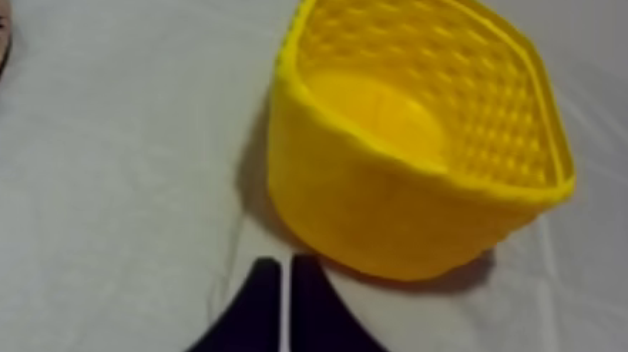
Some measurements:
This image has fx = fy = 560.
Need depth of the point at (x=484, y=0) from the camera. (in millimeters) About 636 mm
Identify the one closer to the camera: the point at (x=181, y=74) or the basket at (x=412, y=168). The basket at (x=412, y=168)
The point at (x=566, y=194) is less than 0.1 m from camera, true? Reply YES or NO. NO
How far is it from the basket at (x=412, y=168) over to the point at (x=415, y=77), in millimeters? About 220 mm
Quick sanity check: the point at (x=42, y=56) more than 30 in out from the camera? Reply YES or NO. NO
